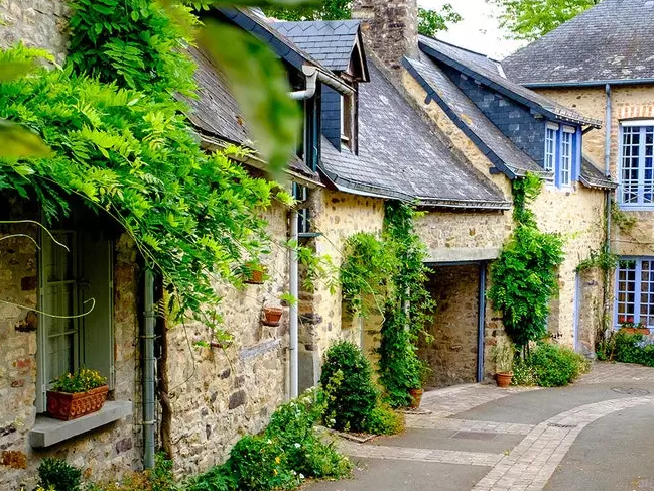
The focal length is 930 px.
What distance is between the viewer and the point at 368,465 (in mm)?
10290

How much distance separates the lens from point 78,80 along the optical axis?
5.95 meters

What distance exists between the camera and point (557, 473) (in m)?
9.97

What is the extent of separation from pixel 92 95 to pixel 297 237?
5.79m

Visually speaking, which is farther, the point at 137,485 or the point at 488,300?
the point at 488,300

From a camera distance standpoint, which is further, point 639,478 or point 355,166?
point 355,166

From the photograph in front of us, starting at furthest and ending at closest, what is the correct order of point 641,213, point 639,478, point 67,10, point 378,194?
point 641,213
point 378,194
point 639,478
point 67,10

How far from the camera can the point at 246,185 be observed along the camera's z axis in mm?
7013

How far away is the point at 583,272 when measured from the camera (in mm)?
20900

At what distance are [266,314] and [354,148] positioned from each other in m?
3.99

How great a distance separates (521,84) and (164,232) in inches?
688

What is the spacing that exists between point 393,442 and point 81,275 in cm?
538

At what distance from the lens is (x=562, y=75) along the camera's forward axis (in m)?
21.9

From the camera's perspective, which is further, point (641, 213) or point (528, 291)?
point (641, 213)

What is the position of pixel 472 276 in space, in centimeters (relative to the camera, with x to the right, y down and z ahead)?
(275, 59, 1740)

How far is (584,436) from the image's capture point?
39.7 feet

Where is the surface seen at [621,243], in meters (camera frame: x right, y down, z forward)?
(7.10, -0.06, 21.85)

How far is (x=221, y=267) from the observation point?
6.47 metres

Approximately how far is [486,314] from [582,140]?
7.06m

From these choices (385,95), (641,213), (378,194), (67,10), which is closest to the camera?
(67,10)

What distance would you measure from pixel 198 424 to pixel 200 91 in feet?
10.4

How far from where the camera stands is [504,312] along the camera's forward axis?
690 inches

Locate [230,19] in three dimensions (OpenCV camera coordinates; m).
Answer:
(-0.99, -2.34, 9.92)
